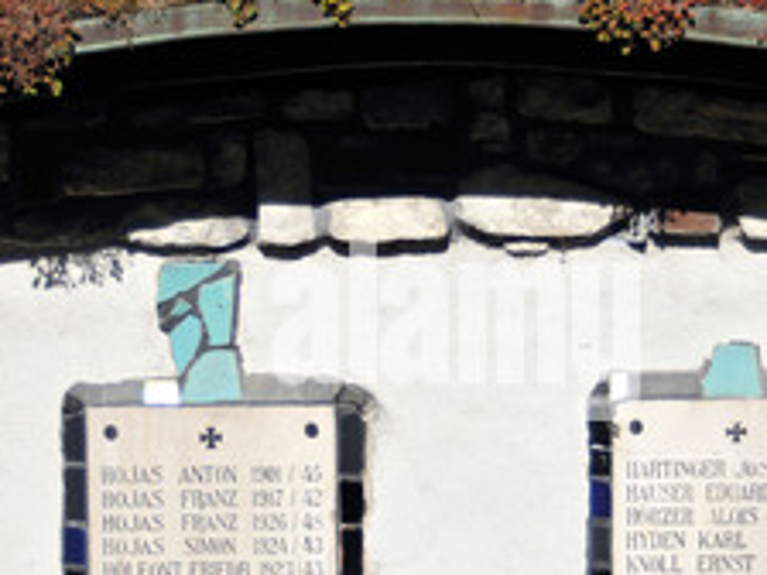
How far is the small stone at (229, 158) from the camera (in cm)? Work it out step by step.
Edge pixels: (230, 134), (230, 189)
Actual size ≈ 14.1 cm
Size in the image = 189 - 134 = 55 px
Focal length ≈ 1860 px
Depth = focal length * actual size / size in the image = 1860 * 14.1 / 55 = 476.8 cm
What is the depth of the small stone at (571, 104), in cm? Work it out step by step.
Edge pixels: (518, 97), (612, 104)
Actual size ≈ 23.8 cm
Size in the image = sqrt((612 - 518)^2 + (104 - 97)^2) = 94 px
Depth = focal length * actual size / size in the image = 1860 * 23.8 / 94 = 470.9 cm
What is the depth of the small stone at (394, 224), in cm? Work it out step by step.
Edge pixels: (326, 224), (448, 218)
Actual size ≈ 31.3 cm
Size in the image = sqrt((448 - 326)^2 + (224 - 218)^2) = 122 px
Depth = focal length * actual size / size in the image = 1860 * 31.3 / 122 = 477.2 cm
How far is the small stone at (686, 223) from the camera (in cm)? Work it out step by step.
Edge pixels: (658, 223), (722, 228)
Actual size ≈ 16.6 cm
Size in the image = sqrt((722 - 658)^2 + (228 - 223)^2) = 64 px
Depth = focal length * actual size / size in the image = 1860 * 16.6 / 64 = 482.4 cm
